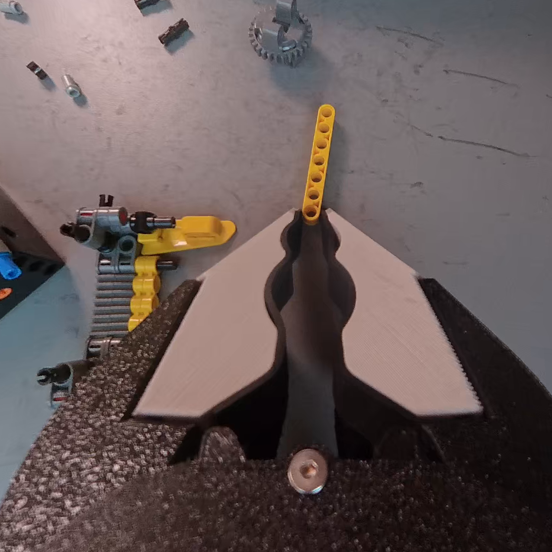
Comparing the spot at pixel (145, 259) with the spot at pixel (365, 369), the nearer to the camera is the spot at pixel (365, 369).
The spot at pixel (524, 217) lies at roughly 14 cm from the camera.
The distance from the camera to the spot at pixel (475, 284) is 14 cm.
